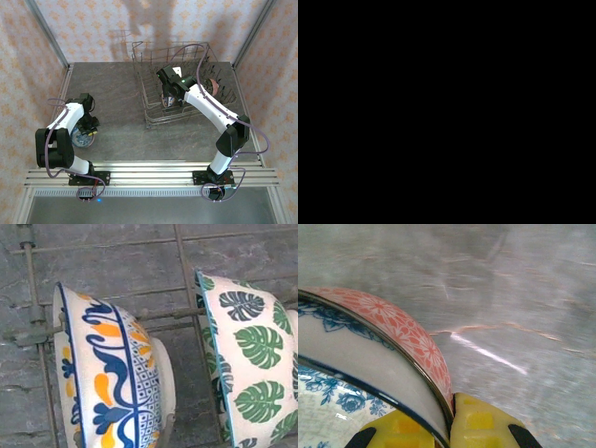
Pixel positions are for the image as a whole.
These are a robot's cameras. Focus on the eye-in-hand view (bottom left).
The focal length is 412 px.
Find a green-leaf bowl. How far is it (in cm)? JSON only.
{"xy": [257, 366], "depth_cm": 20.0}
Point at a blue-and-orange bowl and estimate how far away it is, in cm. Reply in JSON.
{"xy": [110, 395], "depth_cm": 18.5}
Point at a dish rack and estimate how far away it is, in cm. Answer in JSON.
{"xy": [21, 245], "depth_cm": 28.4}
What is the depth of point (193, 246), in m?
0.351
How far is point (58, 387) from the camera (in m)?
0.304
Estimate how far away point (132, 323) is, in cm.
21.5
